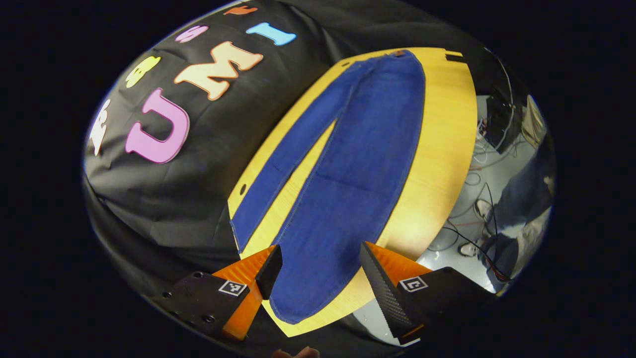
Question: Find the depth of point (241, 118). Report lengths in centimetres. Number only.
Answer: 62.3

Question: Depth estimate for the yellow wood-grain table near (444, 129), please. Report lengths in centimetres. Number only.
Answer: 20.4

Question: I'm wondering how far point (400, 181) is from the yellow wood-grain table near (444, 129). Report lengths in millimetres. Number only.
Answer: 148

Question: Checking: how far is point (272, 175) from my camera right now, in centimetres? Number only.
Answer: 53.2

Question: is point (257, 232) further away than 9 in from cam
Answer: Yes

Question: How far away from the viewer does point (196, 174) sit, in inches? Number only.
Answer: 22.9

